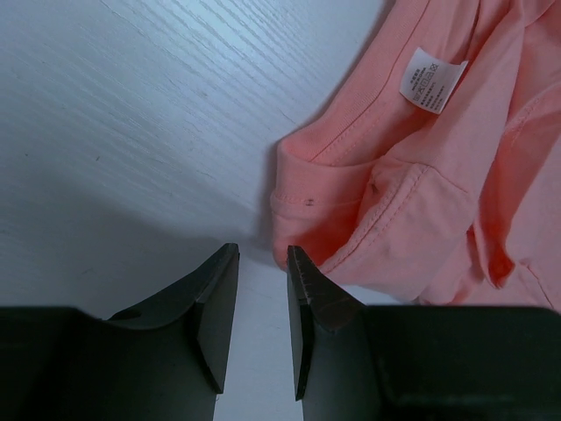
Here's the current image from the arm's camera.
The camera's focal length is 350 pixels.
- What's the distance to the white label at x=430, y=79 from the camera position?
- The camera is 17.9 centimeters from the white label at x=430, y=79.
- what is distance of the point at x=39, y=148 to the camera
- The camera is 12.1 centimeters from the point at x=39, y=148.
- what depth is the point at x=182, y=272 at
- 16.3 centimeters.
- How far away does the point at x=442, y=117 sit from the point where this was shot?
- 16.6 centimeters, roughly.
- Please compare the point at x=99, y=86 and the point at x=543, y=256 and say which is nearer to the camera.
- The point at x=99, y=86, I think.
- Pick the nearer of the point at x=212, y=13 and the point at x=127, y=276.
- The point at x=212, y=13 sits closer.
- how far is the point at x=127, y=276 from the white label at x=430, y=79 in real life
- ~17.9 centimeters
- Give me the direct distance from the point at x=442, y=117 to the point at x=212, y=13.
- ~11.5 centimeters
